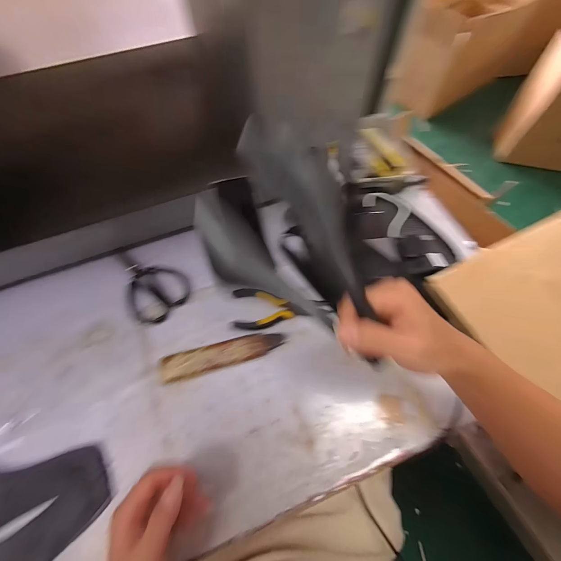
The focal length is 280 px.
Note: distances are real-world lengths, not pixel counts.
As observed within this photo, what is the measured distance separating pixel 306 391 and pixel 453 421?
19.6 cm

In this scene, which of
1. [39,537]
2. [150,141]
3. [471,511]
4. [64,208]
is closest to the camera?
[39,537]

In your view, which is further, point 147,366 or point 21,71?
point 21,71

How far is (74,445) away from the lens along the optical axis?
0.38 meters

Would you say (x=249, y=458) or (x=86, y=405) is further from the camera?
(x=86, y=405)

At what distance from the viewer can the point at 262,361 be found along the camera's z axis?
16.16 inches

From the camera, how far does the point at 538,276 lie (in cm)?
43.1

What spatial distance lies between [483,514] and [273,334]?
1121 millimetres

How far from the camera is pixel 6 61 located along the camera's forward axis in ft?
2.23

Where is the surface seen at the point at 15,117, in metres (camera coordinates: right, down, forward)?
(-0.653, -0.401, 0.684)

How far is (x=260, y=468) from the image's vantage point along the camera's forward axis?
0.36 metres

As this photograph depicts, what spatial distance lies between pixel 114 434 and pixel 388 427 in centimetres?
37.8

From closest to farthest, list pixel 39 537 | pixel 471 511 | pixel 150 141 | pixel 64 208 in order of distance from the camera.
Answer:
pixel 39 537
pixel 150 141
pixel 64 208
pixel 471 511

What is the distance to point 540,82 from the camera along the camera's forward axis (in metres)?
1.35

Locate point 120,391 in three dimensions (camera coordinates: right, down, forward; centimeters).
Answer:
(-23.6, 16.4, 40.9)

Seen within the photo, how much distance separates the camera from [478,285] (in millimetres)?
425

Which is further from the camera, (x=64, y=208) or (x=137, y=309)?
(x=64, y=208)

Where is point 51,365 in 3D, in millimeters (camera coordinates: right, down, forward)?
(-354, 132, 429)

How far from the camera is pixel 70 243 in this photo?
0.44 meters

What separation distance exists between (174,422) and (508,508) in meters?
1.10

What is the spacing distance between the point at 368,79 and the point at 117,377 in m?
0.59

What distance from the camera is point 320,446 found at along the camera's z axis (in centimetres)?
37.2

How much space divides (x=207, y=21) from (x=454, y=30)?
1498 mm
